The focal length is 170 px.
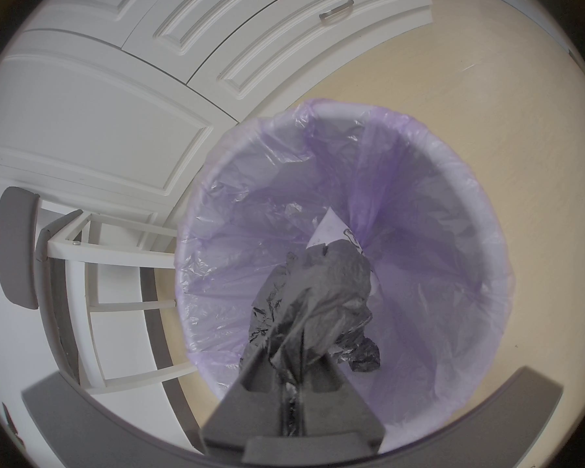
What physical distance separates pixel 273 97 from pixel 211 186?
0.427m

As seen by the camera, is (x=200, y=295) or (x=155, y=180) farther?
(x=155, y=180)

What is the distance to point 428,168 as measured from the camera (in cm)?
6.7

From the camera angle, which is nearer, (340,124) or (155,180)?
(340,124)

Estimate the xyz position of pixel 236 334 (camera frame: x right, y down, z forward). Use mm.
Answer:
(-54, 98, 144)

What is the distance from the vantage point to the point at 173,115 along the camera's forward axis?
31.4cm

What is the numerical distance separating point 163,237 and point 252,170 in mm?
767

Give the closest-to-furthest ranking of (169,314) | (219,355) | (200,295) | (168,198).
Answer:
(219,355) → (200,295) → (168,198) → (169,314)

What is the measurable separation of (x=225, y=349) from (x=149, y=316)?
0.965m

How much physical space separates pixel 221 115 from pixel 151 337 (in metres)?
1.049

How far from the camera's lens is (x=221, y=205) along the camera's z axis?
0.493 ft

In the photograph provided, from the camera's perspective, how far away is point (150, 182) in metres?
0.428

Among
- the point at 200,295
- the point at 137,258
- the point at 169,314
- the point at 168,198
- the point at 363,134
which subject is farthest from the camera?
the point at 169,314

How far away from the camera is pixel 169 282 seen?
713mm

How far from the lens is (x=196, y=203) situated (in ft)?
0.470

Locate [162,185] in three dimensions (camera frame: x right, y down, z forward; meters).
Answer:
(-0.434, -0.164, 0.465)

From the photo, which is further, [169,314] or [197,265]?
[169,314]

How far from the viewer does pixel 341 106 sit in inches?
3.20

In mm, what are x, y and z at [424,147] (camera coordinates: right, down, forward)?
(61, -40, 61)

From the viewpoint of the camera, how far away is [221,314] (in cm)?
14.9

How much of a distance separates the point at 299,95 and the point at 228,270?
52.0 centimetres

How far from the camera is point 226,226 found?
0.162m

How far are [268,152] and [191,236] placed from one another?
0.349 feet
